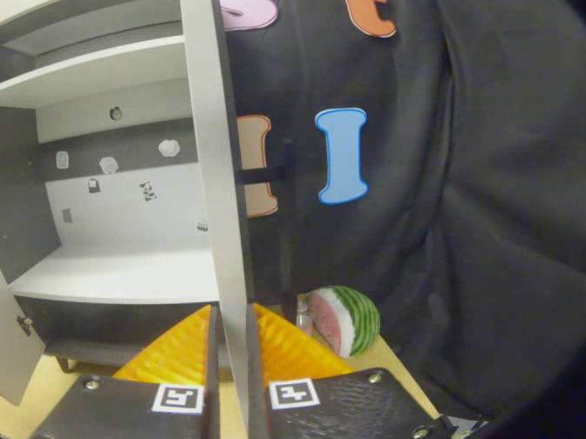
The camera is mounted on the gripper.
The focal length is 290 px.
depth of the pale floor board at [118, 278]: 45.7 cm
estimated depth of the cabinet at [100, 134]: 50.1 cm
additional distance the watermelon at [349, 318] beyond the shelf at [83, 77]: 32.0 cm
distance from camera to the point at [406, 68]: 69.7 cm
viewer distance to the point at [441, 179]: 83.7 cm
